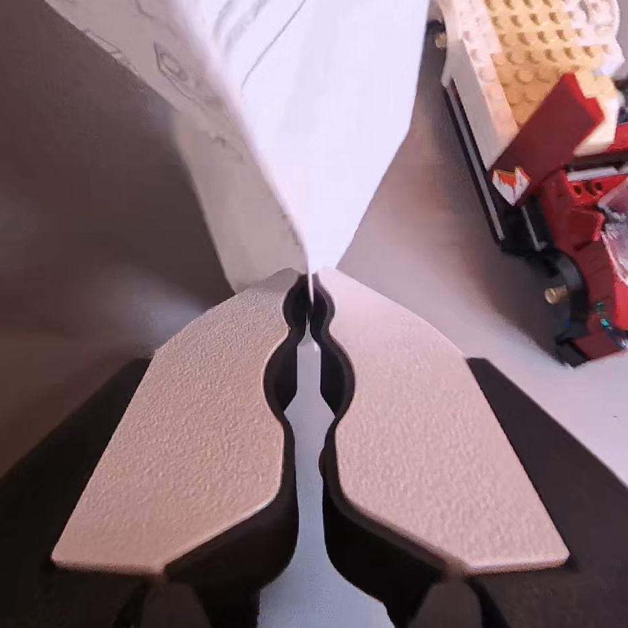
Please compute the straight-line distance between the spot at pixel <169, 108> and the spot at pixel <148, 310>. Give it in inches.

2.9 inches.

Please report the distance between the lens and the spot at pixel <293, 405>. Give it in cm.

16.5 centimetres.

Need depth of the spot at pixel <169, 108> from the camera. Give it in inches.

7.4 inches.

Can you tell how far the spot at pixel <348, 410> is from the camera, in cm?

8.5 centimetres.

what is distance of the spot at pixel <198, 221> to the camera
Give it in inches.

7.0 inches.

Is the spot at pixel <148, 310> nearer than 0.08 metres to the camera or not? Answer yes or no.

No.

